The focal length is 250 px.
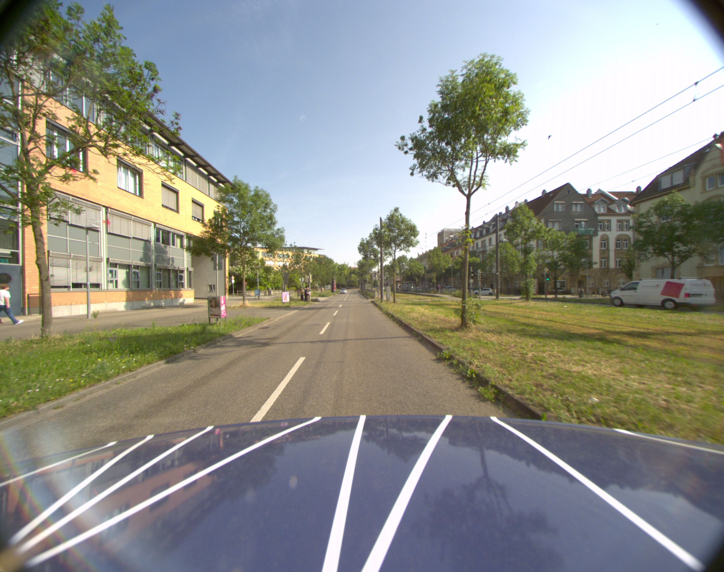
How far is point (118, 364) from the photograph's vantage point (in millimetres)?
5424

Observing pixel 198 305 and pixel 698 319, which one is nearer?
pixel 698 319

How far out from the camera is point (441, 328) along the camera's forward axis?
8936mm

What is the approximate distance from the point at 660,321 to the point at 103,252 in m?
28.5

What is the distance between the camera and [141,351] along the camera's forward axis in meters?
6.02

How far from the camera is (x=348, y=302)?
1064 inches

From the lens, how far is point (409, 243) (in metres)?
19.9

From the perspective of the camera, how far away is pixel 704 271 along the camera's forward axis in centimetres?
2516

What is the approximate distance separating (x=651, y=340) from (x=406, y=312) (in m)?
9.20

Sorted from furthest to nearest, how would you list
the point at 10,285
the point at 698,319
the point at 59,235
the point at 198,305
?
the point at 198,305
the point at 59,235
the point at 10,285
the point at 698,319

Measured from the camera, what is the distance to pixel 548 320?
37.2ft

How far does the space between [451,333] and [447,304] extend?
586 inches

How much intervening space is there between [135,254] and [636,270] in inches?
2034

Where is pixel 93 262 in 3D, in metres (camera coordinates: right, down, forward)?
(-15.64, -1.54, 14.75)

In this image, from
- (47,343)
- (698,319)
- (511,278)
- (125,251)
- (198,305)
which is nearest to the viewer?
(47,343)

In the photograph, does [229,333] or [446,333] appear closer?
[446,333]

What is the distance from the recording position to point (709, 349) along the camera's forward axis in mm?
6185

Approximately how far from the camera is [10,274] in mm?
11289

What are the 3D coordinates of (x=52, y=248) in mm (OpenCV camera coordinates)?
(-15791, -2057, 12906)

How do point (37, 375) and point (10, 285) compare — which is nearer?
point (37, 375)

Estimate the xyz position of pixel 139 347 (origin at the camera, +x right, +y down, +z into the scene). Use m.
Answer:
(-6.16, 1.61, 7.00)

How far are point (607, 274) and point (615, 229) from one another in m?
8.63

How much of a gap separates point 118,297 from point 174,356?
1515 centimetres
